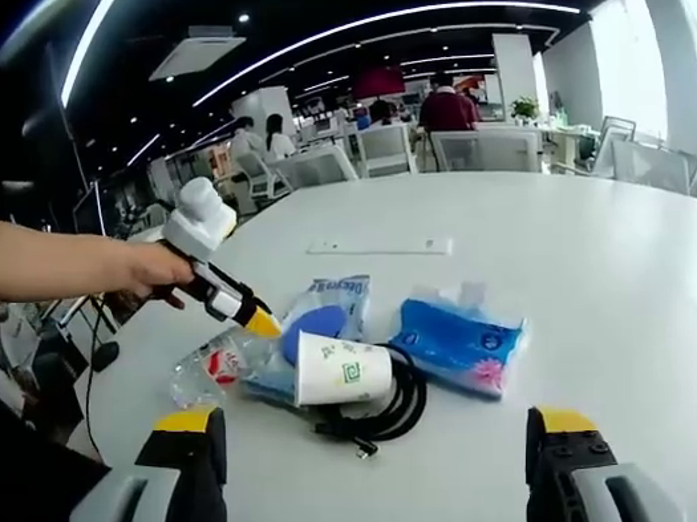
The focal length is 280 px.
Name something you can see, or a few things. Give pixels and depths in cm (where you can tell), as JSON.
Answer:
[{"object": "cup", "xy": [343, 368], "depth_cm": 24.0}, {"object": "cable", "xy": [388, 412]}, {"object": "bottle", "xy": [203, 369], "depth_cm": 31.8}, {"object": "strip", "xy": [379, 246], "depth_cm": 60.1}, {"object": "tissue pack", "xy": [458, 340], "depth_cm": 27.4}]

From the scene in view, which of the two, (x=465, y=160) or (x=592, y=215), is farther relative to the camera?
(x=465, y=160)

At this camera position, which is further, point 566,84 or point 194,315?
point 566,84

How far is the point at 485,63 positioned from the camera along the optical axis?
3.956 m

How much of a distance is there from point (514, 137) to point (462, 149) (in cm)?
24.2

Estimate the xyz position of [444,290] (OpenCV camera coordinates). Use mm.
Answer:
(148, 44, 416)

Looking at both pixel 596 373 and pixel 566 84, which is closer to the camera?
pixel 596 373

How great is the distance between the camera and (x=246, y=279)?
62.0 centimetres

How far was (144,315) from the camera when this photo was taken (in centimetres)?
61.2

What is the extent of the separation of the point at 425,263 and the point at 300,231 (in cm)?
42.0

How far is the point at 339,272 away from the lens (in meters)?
0.540

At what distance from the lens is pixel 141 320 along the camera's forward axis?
0.591 m

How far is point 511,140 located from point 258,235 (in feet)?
3.408

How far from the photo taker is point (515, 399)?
0.231 m

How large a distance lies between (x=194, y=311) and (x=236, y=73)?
558.9cm

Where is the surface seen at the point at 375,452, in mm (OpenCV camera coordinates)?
(23, 180, 220)

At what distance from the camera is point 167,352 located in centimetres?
44.4

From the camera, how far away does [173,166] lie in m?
4.857
